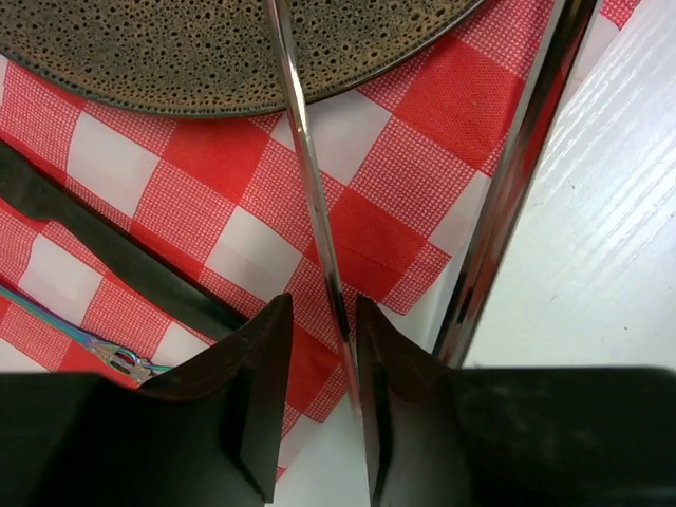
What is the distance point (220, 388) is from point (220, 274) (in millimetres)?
95

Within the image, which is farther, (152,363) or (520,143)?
(152,363)

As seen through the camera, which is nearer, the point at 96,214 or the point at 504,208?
the point at 504,208

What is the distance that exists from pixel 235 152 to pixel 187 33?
0.130 ft

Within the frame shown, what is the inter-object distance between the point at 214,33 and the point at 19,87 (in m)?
0.083

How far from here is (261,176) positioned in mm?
148

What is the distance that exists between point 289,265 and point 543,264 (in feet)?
0.298

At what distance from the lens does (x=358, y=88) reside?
0.134 meters

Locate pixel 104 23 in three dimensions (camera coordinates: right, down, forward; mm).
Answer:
(-77, -75, 133)

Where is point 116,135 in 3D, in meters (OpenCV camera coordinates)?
(-0.083, -0.044, 0.152)

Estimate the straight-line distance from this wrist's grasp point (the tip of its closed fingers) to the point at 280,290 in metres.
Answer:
0.019

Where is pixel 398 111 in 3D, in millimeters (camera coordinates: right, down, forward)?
(18, -46, 134)

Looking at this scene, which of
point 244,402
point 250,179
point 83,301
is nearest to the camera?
point 244,402

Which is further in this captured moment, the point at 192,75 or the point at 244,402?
the point at 192,75

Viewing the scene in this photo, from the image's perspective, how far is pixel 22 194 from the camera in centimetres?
16.1

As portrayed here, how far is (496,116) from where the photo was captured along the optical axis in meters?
0.130

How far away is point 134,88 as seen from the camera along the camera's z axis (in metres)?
0.130

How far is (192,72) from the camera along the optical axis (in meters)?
0.130

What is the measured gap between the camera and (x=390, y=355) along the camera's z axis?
0.090 metres

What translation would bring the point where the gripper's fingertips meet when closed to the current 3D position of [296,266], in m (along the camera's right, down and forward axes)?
(-0.010, -0.014, 0.005)

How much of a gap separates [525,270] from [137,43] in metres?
0.151

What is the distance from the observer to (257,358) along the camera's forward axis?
95 mm

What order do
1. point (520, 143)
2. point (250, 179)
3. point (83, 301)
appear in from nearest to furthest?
point (520, 143) < point (250, 179) < point (83, 301)

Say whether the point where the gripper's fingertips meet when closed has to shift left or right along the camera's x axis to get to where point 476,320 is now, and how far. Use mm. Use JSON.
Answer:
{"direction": "right", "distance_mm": 56}

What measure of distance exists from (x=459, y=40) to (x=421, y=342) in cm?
10.3

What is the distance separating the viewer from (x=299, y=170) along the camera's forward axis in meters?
0.144

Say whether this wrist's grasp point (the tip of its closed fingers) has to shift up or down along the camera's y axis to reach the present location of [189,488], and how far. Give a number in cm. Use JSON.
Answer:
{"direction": "down", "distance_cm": 1.7}
